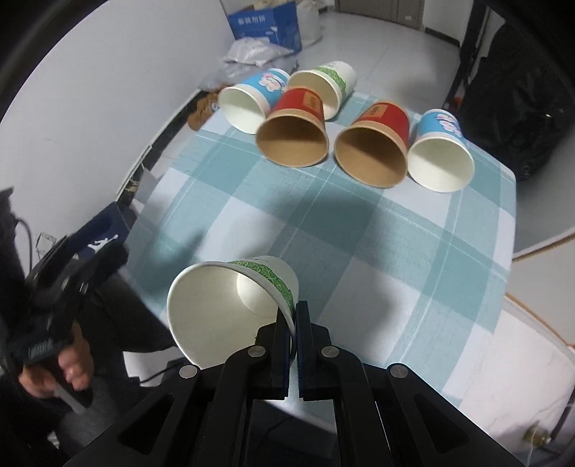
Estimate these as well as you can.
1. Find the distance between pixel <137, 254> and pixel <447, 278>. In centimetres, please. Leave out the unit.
34.9
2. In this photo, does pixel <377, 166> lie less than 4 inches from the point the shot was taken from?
no
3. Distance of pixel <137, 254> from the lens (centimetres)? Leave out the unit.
23.1
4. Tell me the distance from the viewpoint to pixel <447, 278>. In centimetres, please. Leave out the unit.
17.3
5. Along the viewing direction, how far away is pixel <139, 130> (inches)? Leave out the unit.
27.9
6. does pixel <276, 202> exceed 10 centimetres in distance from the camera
yes
